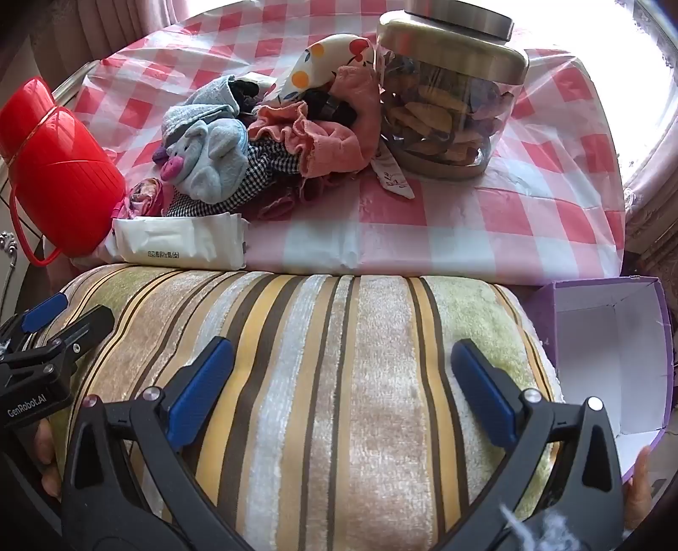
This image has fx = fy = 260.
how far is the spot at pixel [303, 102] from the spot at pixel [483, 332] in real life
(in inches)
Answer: My estimate is 8.0 inches.
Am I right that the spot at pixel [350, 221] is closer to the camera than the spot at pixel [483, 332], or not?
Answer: no
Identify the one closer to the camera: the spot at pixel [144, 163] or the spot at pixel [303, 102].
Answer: It looks like the spot at pixel [303, 102] is nearer.
